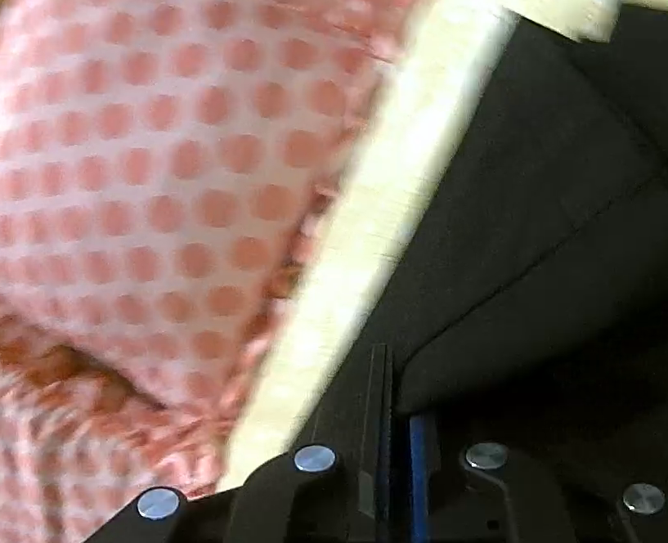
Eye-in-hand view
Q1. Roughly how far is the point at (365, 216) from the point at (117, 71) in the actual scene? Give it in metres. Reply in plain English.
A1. The segment joining the point at (365, 216) and the point at (117, 71) has a length of 0.234 metres.

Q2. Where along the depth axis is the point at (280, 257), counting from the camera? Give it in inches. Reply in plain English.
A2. The camera is separated from the point at (280, 257) by 15.1 inches.

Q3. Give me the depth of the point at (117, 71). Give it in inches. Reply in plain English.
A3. The point at (117, 71) sits 13.7 inches from the camera.

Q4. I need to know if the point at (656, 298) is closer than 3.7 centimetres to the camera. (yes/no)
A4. No

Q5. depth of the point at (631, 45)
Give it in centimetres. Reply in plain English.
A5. The point at (631, 45) has a depth from the camera of 11.1 centimetres.

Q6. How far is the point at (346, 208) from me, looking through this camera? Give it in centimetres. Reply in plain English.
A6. In this image, the depth of the point at (346, 208) is roughly 32.3 centimetres.

